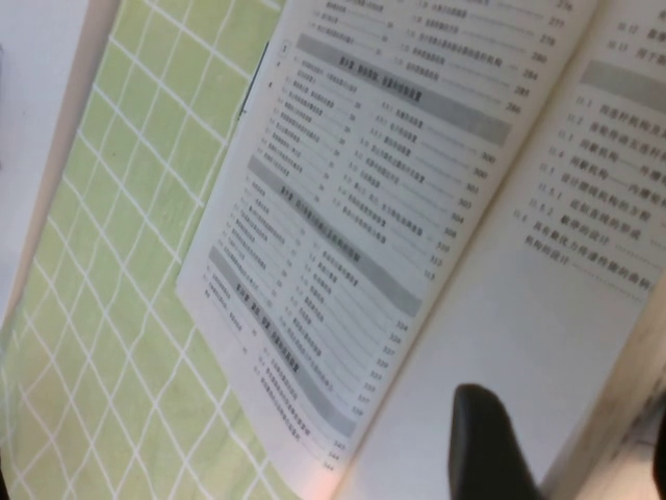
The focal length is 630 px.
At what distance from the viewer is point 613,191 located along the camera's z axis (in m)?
0.19

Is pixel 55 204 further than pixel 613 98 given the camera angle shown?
Yes

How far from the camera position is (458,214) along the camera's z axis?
0.22 meters

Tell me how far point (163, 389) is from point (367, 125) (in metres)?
0.22

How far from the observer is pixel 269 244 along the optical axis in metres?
0.32

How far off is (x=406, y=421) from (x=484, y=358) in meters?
0.04

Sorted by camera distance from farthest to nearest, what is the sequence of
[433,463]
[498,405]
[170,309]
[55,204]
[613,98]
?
[55,204], [170,309], [433,463], [613,98], [498,405]

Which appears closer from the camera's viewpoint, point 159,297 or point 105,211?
point 159,297

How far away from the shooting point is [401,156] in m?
0.25

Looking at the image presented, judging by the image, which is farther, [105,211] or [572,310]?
[105,211]

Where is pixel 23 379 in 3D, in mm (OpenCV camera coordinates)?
(-268, 100, 555)

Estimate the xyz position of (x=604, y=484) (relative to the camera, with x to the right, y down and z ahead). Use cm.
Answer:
(7.1, 5.7, 16.5)

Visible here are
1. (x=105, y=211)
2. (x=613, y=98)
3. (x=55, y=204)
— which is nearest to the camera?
(x=613, y=98)

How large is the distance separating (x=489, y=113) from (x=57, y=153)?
0.45 m

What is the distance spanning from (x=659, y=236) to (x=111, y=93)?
0.41m

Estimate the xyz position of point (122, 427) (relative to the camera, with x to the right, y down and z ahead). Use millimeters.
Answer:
(-138, 108, 422)

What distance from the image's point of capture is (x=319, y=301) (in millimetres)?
277

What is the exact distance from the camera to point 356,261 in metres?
0.26

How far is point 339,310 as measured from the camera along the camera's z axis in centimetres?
26.4

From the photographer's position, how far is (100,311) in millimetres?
462

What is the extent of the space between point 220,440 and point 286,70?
7.88 inches

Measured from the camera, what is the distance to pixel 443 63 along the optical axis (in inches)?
9.28

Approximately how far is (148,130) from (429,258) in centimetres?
27.6
